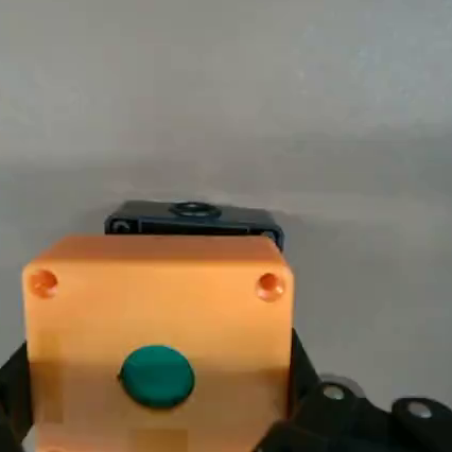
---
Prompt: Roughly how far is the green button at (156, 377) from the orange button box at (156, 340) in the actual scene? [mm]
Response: About 11 millimeters.

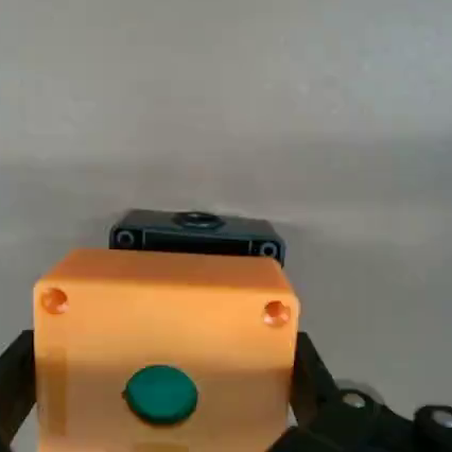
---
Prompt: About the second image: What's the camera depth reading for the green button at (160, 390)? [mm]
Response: About 117 millimeters.

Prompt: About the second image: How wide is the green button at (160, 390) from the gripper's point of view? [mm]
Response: About 22 millimeters.

